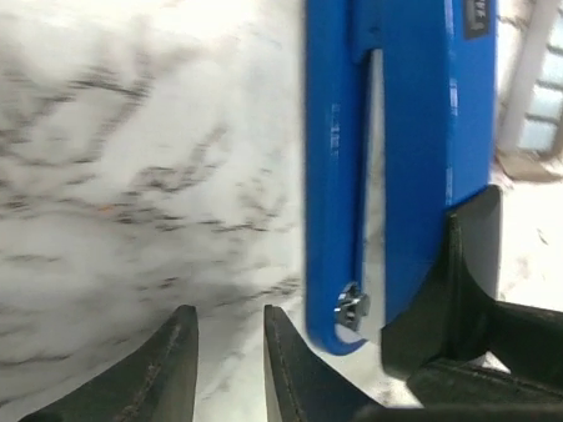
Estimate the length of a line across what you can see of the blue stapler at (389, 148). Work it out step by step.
Real size: about 5.0 cm
Edge pixels: (306, 148), (492, 148)
Apparent size = 492 - 306 = 186 px
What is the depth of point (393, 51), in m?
0.13
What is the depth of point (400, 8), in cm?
12.5
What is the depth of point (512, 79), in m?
0.22
